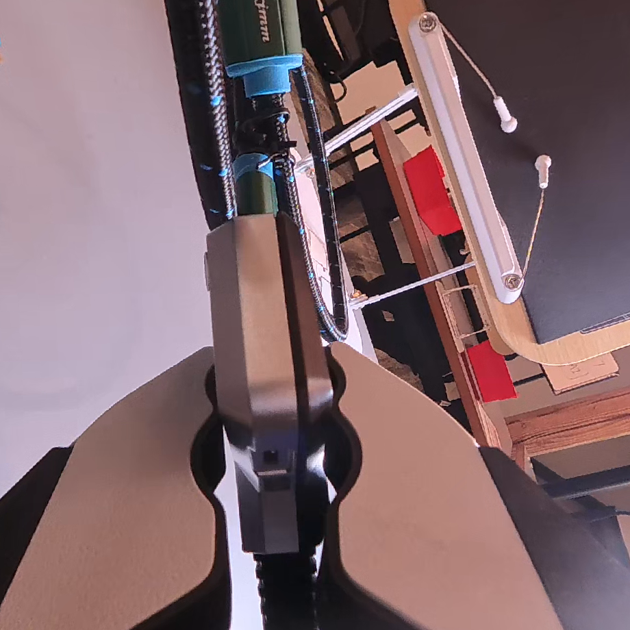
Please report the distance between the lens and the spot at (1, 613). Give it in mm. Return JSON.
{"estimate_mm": 60}

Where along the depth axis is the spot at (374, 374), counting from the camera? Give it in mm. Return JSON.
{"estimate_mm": 115}

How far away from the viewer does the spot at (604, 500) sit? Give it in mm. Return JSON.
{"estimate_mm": 3041}

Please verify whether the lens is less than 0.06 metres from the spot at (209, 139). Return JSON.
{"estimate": false}

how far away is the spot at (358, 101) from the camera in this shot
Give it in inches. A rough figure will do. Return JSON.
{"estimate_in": 177}

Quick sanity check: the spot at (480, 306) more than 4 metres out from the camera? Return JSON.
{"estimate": false}

